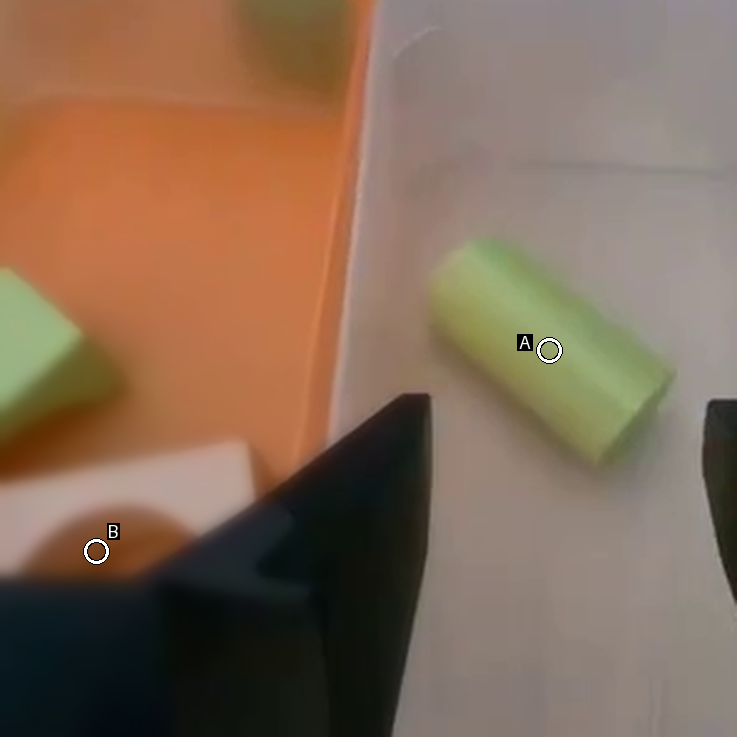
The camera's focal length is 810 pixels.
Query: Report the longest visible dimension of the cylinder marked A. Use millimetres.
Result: Approximately 63 mm
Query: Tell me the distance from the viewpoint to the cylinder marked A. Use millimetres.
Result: Approximately 194 mm
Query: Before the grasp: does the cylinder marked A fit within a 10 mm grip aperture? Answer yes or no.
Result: No
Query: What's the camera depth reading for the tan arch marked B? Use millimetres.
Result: Approximately 179 mm
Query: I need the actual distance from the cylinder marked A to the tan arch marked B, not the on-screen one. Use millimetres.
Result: Approximately 112 mm
